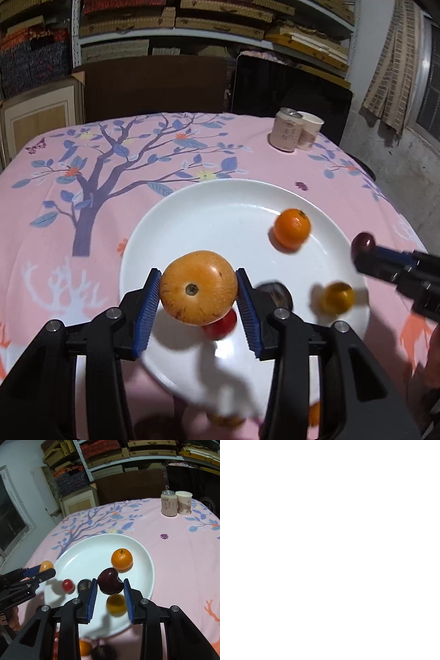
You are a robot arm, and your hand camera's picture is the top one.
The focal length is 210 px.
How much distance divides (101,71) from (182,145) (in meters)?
0.970

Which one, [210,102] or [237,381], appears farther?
[210,102]

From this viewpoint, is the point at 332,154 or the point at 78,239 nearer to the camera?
the point at 78,239

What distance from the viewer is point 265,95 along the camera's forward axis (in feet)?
3.567

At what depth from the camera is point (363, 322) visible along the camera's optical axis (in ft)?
0.514

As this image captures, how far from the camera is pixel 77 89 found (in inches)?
30.05

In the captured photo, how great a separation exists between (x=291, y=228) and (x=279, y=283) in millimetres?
67

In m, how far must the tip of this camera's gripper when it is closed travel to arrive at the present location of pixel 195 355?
0.074

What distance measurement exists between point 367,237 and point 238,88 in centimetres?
117.1

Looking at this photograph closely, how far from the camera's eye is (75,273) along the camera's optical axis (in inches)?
6.88

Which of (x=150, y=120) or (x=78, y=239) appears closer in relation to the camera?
(x=78, y=239)

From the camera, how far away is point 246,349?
0.507 ft

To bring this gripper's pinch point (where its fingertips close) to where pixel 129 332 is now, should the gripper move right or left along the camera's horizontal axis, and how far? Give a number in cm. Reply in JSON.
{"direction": "left", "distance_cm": 1.9}

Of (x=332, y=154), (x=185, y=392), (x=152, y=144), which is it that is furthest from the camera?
(x=332, y=154)

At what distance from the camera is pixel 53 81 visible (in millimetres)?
700

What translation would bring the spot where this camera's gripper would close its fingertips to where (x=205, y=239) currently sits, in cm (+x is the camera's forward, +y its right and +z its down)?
(9.9, -0.2, -1.5)

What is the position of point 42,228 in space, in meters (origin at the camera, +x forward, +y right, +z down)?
(0.197, -0.227, 0.010)

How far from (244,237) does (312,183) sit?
0.719 feet

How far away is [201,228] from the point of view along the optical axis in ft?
0.770

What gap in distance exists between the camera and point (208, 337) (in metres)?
0.155

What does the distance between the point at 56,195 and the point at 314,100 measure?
154.1 centimetres

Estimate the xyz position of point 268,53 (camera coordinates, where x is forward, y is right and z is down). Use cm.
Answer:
(101.3, 35.1, -107.5)

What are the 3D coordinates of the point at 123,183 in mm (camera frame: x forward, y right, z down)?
(276, -139, -55)

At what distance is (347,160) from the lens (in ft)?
1.565

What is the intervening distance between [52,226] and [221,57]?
129.9 centimetres

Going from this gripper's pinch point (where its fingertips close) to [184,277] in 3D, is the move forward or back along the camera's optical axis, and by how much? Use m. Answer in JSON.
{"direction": "back", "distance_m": 0.023}

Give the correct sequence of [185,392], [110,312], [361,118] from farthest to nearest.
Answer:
1. [361,118]
2. [185,392]
3. [110,312]
